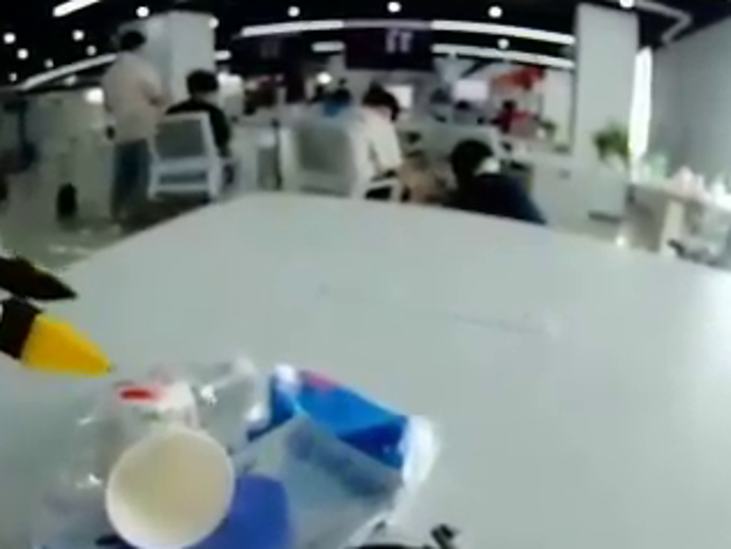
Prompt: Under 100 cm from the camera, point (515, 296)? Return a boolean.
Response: True

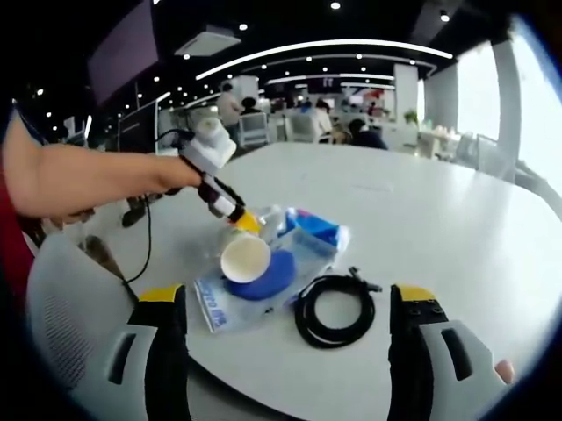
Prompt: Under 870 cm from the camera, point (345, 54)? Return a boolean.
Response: True

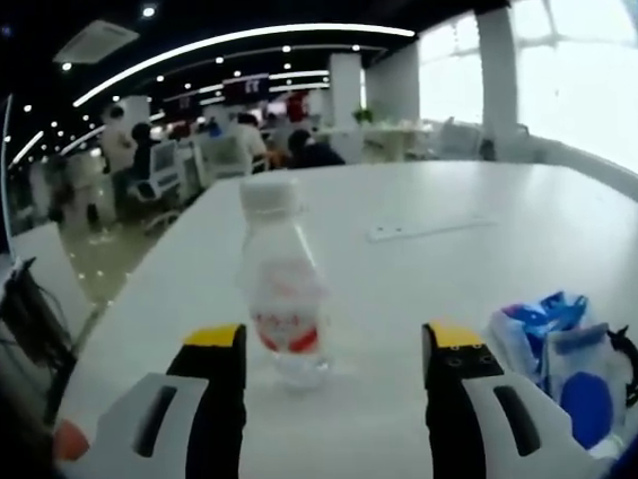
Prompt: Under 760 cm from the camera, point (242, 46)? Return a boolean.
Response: True

